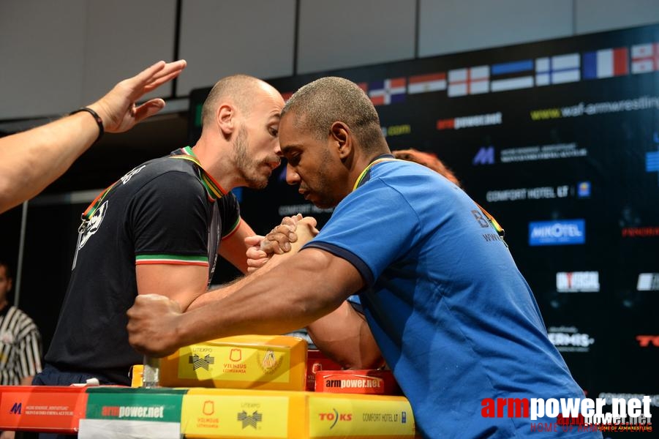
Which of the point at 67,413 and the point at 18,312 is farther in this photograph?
the point at 18,312

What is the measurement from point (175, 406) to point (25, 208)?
651cm

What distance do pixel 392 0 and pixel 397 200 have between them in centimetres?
370

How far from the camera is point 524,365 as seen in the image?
1.30 m

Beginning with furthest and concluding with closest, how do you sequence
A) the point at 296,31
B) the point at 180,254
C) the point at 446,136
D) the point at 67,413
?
the point at 296,31 → the point at 446,136 → the point at 180,254 → the point at 67,413

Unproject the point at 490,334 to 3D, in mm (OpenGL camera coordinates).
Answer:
(288, -205, -1314)

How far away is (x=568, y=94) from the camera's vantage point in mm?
3773

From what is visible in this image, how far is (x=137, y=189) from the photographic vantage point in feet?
6.07

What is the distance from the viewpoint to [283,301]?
3.92 ft

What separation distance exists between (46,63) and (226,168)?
4.38 meters

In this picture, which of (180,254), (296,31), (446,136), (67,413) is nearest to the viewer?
(67,413)

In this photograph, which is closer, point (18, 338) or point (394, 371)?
point (394, 371)

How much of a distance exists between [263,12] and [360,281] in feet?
14.2

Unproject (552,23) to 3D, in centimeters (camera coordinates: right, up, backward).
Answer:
(130, 114, -429)

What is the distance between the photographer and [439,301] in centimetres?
134

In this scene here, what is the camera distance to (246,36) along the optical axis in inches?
208

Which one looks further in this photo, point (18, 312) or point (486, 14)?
point (18, 312)

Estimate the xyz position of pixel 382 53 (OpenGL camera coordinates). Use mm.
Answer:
(340, 1076, -4754)

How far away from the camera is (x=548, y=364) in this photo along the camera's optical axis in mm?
1331

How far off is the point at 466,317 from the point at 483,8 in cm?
354

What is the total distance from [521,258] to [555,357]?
2385 mm

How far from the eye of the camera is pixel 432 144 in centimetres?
405

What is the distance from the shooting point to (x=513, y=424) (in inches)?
48.6
